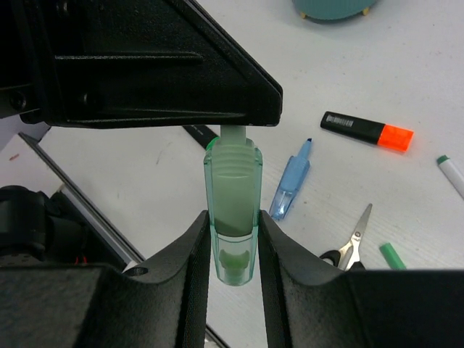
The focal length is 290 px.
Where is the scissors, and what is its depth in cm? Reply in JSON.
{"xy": [337, 257], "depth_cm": 31.4}
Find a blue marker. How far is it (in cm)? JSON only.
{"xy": [297, 168], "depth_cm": 35.2}
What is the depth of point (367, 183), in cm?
33.2
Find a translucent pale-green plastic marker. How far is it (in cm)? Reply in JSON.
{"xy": [233, 162], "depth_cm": 12.3}
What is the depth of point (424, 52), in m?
0.36
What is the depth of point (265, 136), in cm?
39.5
